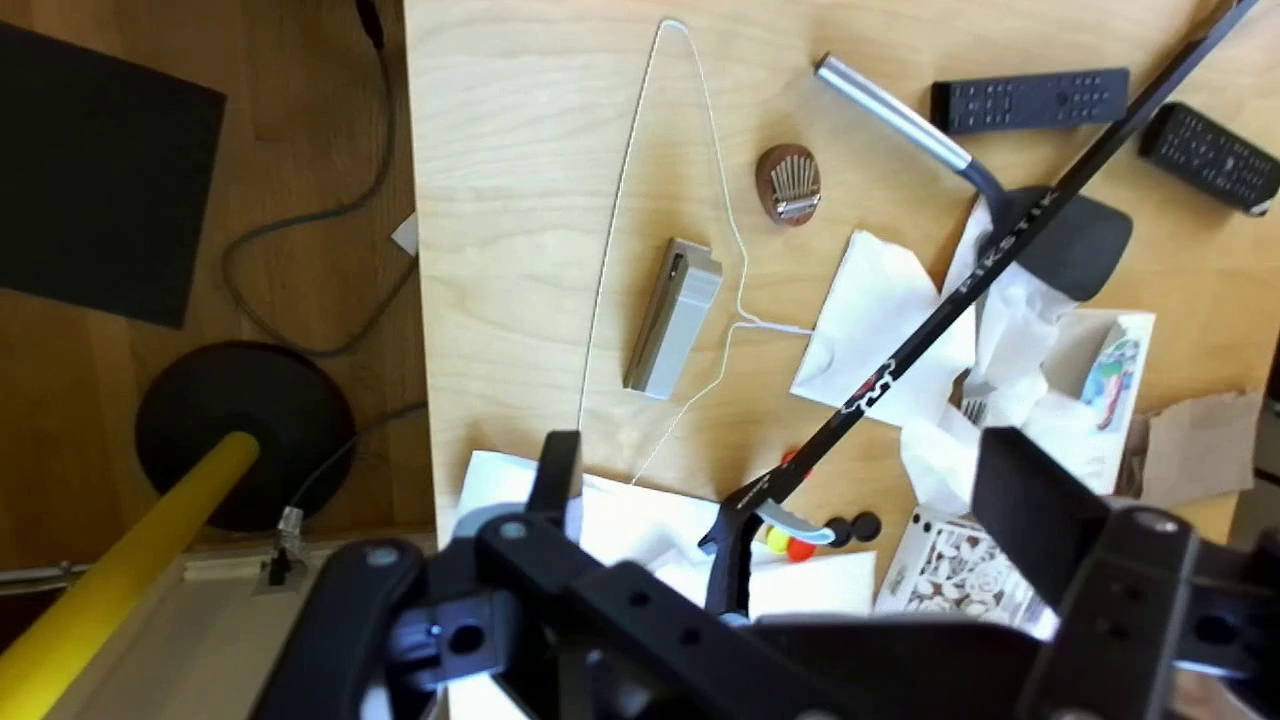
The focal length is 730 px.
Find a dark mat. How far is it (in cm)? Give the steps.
Pixel: (95, 171)
Endpoints: (68, 303), (114, 57)
Span in the image = sqrt((114 - 68)**2 + (303 - 57)**2) = 250 px
True span ~ 40.0 cm
Depth = focal length * true span / span in the image = 730 * 40.0 / 250 = 116.8 cm
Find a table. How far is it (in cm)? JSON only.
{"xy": [511, 200], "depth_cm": 58.7}
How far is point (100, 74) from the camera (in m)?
1.131
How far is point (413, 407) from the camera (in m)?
1.370
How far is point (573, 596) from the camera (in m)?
0.093
